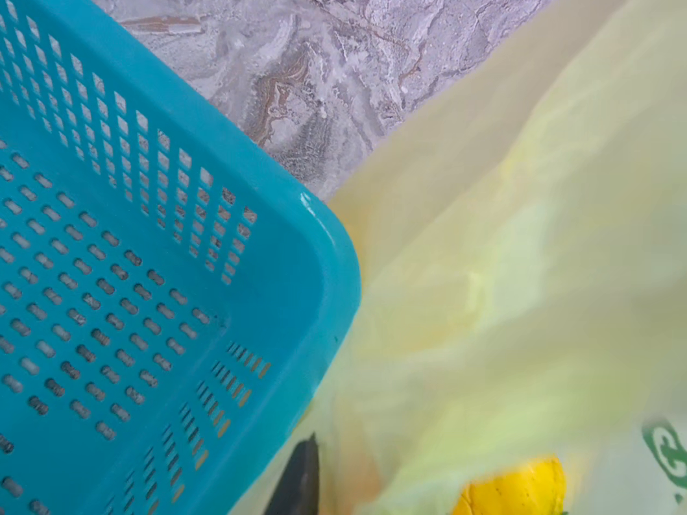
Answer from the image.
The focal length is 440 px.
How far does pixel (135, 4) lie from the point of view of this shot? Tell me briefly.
Pixel (135, 4) is at a depth of 10 in.
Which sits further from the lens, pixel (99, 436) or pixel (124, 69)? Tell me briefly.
For pixel (124, 69) versus pixel (99, 436), the deeper object is pixel (99, 436).
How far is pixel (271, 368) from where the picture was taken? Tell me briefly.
Seen from the camera, pixel (271, 368) lies at a depth of 6 in.
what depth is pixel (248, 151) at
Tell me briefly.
In camera coordinates, pixel (248, 151) has a depth of 6 in.
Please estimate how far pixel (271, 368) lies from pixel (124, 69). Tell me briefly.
The 3D distance between pixel (271, 368) and pixel (124, 69) comes to 4 in.
